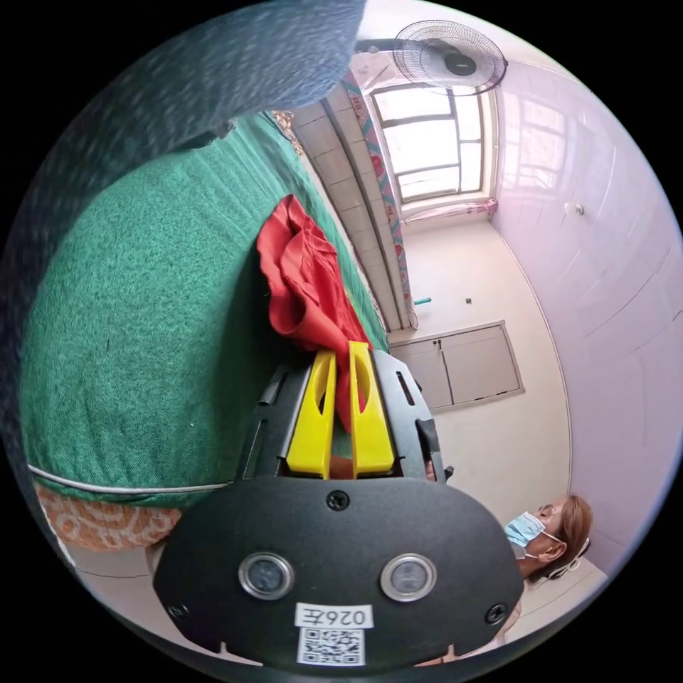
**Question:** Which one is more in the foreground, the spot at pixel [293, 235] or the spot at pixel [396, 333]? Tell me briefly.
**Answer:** I'd say the spot at pixel [293, 235].

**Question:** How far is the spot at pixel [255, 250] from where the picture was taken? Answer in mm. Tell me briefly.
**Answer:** Depth: 315 mm.

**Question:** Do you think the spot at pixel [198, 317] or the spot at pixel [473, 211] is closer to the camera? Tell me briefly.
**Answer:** Closer: the spot at pixel [198, 317]

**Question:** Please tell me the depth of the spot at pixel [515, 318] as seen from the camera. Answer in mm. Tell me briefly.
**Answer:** I'd say 3121 mm.

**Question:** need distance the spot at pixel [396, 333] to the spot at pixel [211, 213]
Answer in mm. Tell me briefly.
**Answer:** About 3957 mm, straight-line.

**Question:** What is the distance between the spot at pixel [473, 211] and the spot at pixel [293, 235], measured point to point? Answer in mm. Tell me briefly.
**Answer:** About 5314 mm, straight-line.

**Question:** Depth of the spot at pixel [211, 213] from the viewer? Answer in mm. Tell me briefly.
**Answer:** Close to 220 mm.

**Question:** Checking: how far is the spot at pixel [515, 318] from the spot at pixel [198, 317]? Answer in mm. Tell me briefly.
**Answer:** Around 4641 mm.

